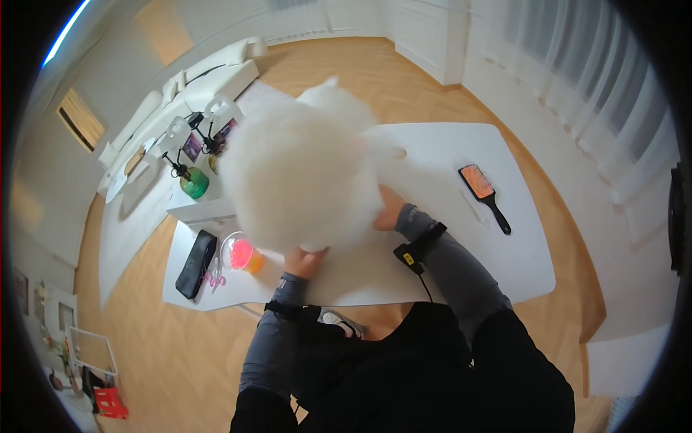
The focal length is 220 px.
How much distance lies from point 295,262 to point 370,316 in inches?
32.61

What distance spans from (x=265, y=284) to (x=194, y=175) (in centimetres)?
35.5

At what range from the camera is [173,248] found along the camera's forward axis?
0.599 metres

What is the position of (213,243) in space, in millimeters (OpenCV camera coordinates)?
(-401, 71, 566)

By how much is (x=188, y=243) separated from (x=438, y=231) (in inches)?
28.64

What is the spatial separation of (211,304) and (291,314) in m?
0.293

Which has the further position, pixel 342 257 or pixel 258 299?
pixel 258 299

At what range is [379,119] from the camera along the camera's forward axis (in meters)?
2.099

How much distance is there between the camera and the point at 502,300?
11.70 inches

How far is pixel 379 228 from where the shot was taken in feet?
1.442

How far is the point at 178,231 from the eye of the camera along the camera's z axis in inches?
25.16

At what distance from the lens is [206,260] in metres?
0.547

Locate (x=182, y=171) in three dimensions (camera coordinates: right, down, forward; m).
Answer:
(-0.439, -0.126, 0.455)

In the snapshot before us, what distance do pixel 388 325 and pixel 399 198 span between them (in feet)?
2.959

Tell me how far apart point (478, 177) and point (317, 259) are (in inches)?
18.03

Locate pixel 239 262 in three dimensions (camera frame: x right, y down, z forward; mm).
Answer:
(-264, 102, 483)

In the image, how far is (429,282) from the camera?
16.25 inches

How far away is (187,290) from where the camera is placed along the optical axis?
1.633ft

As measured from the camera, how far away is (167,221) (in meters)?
1.579
